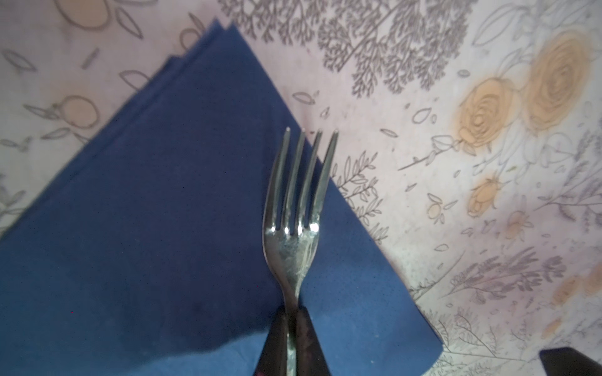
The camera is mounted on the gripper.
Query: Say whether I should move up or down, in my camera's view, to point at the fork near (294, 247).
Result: up
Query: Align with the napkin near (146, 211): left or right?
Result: left
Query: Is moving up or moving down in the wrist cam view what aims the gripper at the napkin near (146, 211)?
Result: up
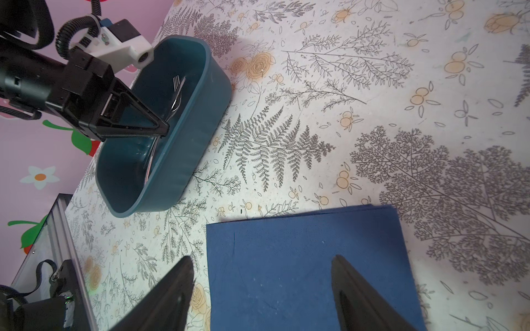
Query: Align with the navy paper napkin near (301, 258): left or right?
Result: right
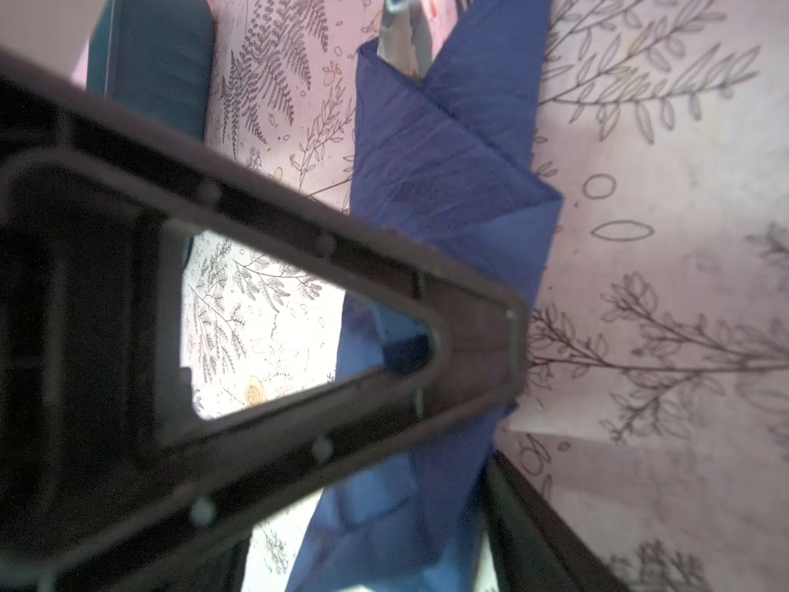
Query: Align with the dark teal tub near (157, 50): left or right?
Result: left
